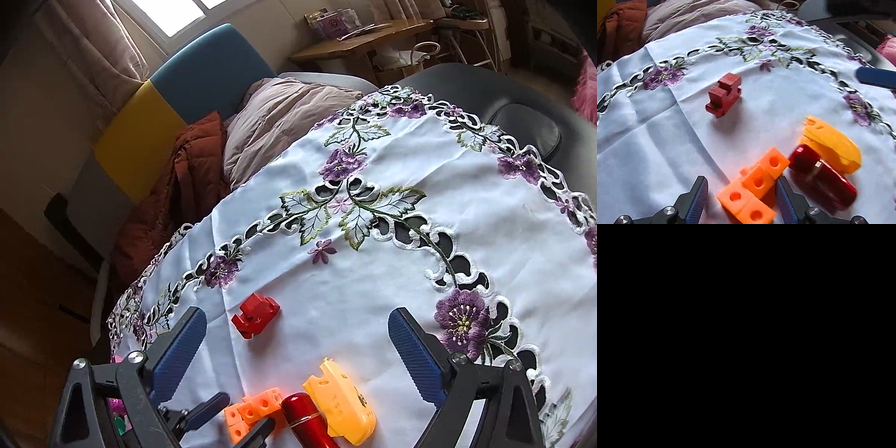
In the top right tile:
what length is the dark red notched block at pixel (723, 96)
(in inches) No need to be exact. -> 2 in
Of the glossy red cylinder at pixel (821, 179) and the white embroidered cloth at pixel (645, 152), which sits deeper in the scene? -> the white embroidered cloth
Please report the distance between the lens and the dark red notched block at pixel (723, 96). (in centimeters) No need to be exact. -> 14 cm
